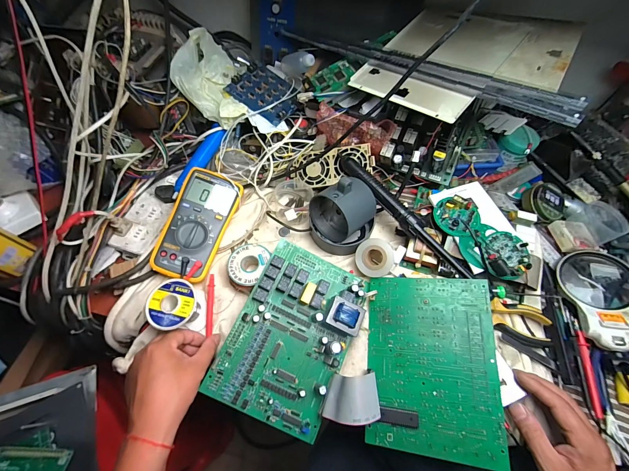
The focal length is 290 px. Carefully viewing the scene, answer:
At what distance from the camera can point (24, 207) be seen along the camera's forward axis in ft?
1.619

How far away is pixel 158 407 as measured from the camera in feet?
1.023

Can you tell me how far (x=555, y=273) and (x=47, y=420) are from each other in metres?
0.863

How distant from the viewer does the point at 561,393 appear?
0.335 meters

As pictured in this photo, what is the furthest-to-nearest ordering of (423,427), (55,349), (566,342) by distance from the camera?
(55,349)
(566,342)
(423,427)

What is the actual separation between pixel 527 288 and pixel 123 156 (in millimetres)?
689

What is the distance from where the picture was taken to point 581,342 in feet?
1.333

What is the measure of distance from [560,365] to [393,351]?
228 millimetres

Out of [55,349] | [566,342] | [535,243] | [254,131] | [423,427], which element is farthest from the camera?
[55,349]

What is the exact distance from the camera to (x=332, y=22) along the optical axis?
54.6 cm

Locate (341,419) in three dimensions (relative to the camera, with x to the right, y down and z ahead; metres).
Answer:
(0.032, 0.218, 0.341)

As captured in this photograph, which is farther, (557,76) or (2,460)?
(2,460)

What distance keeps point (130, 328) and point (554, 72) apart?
2.275 feet

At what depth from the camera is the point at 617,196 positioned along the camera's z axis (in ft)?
1.693

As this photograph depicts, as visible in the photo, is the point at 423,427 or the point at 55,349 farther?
the point at 55,349

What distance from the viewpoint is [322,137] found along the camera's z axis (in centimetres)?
51.6

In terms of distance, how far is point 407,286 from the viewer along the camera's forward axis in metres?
0.427

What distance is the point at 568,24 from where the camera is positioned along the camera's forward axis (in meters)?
0.419

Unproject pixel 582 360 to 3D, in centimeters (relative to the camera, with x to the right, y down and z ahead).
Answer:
(36.6, 17.0, 39.3)

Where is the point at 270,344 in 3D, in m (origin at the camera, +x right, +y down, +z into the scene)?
(-0.059, 0.149, 0.391)

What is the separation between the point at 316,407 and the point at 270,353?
9.2 cm

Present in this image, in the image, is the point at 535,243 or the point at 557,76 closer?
the point at 557,76

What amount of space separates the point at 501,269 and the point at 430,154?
210 mm
